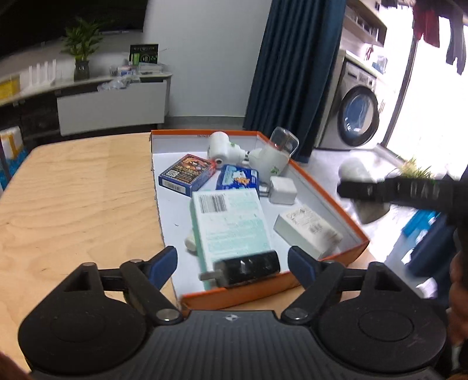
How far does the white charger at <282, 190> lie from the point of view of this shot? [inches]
12.6 in
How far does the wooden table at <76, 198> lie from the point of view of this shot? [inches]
10.3 in
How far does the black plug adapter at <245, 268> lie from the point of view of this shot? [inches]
6.4 in
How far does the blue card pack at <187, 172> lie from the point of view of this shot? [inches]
12.7 in
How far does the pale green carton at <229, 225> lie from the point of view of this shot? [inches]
8.0 in
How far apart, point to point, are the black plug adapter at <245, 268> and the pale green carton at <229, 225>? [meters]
0.051 m
